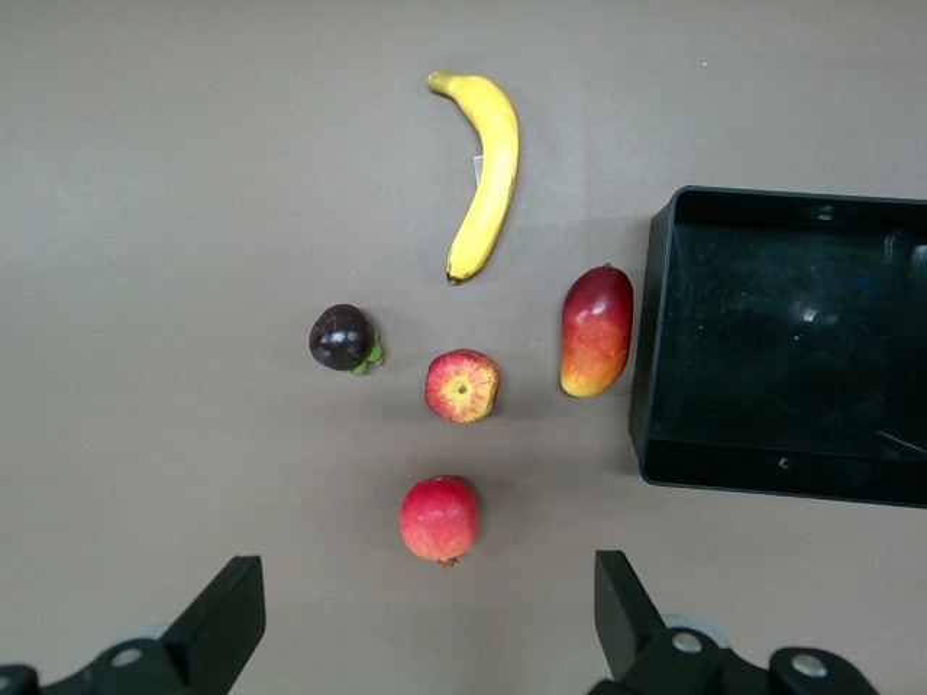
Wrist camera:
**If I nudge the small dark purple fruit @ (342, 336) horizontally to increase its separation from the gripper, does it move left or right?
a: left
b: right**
a

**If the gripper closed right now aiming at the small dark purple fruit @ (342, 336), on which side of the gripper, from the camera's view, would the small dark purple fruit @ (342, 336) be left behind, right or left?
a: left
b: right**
a

